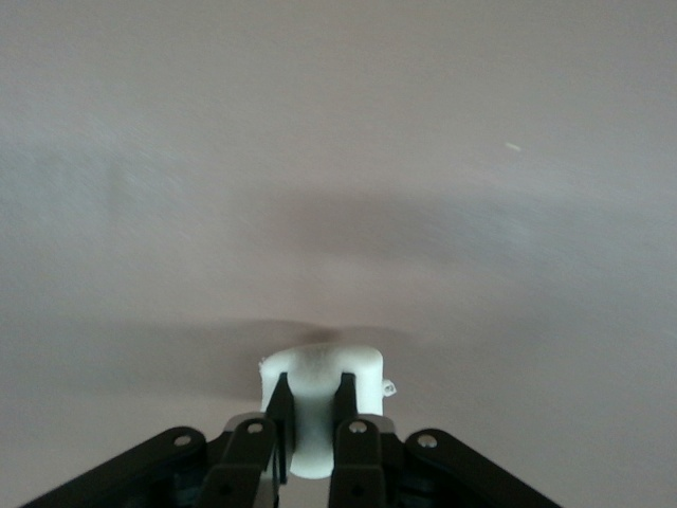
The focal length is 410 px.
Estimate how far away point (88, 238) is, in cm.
18.6
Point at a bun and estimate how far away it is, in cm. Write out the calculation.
Position in the image: (317, 372)
Opposite edges: (322, 344), (326, 476)
Size in pixels = √((326 - 322)² + (476 - 344)²) = 132 px
True size ≈ 4.7 cm
Depth = focal length · true size / size in pixels = 410 · 4.7 / 132 = 14.6 cm
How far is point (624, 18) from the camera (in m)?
0.20
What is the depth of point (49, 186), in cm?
18.1
